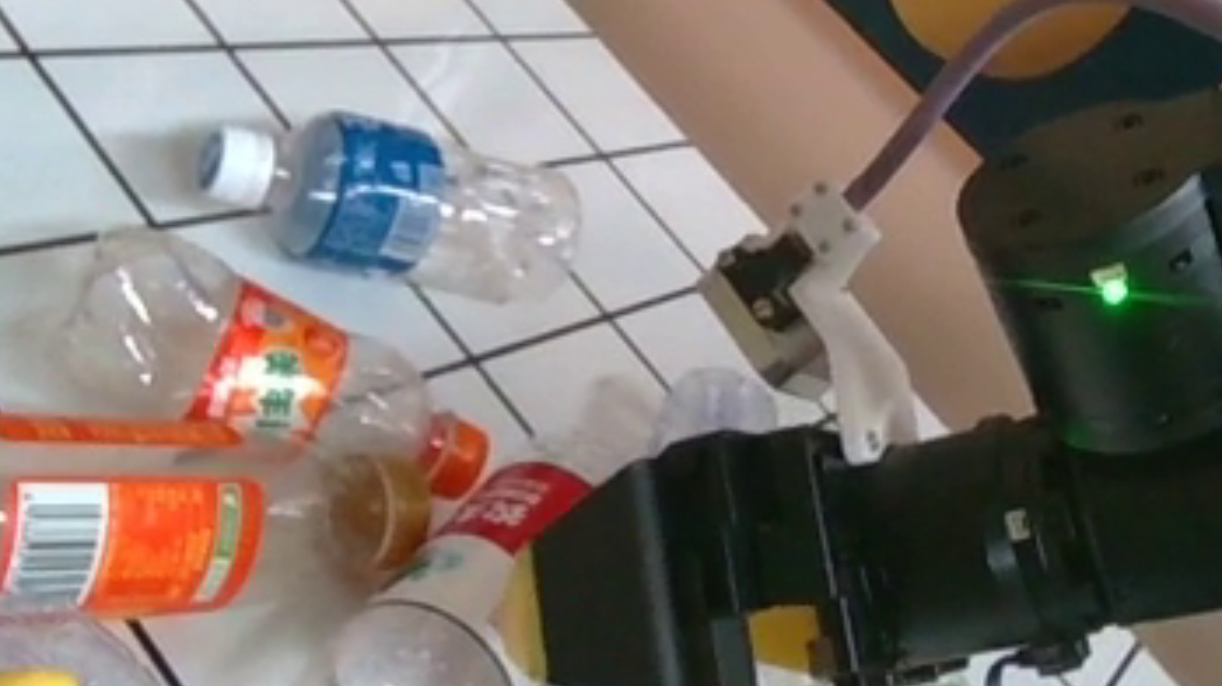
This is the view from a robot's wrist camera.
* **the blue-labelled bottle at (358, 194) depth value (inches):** 22
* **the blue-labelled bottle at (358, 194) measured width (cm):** 6
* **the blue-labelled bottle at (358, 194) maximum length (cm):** 16
